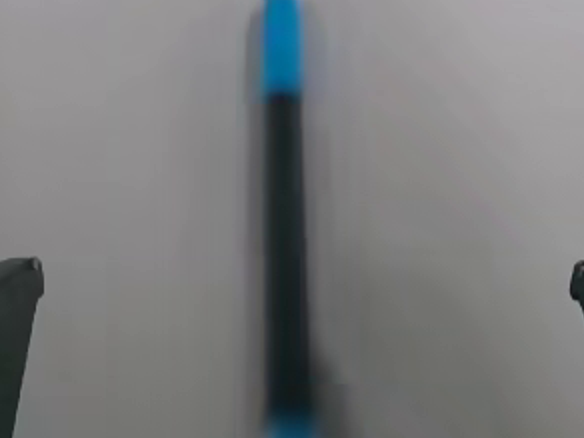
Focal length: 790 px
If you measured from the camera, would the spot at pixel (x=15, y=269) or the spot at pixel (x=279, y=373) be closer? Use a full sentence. Of the spot at pixel (x=15, y=269) and the spot at pixel (x=279, y=373), nearest the camera position is the spot at pixel (x=15, y=269).
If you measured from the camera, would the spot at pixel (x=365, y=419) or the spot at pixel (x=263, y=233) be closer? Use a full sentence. Of the spot at pixel (x=365, y=419) and the spot at pixel (x=263, y=233), nearest the camera position is the spot at pixel (x=365, y=419).
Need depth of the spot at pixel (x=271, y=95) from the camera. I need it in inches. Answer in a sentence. The distance from the camera to the spot at pixel (x=271, y=95) comes out to 7.1 inches.
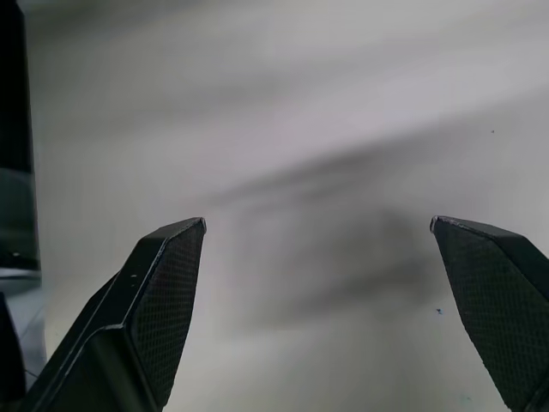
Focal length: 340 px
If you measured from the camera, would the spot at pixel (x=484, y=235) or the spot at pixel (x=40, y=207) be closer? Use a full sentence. Of the spot at pixel (x=484, y=235) and the spot at pixel (x=40, y=207), nearest the camera position is the spot at pixel (x=484, y=235).
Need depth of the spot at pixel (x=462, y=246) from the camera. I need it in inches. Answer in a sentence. The distance from the camera to the spot at pixel (x=462, y=246) comes out to 3.4 inches.
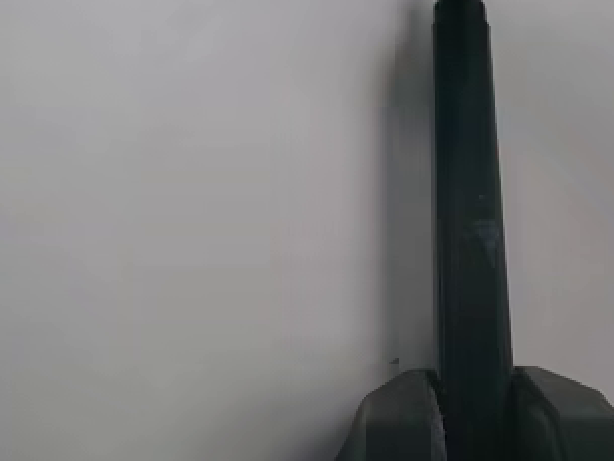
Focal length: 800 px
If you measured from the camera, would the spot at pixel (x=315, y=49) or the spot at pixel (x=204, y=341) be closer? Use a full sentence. Of the spot at pixel (x=315, y=49) and the spot at pixel (x=204, y=341), nearest the camera position is the spot at pixel (x=204, y=341).
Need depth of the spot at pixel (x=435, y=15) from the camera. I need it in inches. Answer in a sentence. The distance from the camera to the spot at pixel (x=435, y=15) comes out to 4.8 inches.
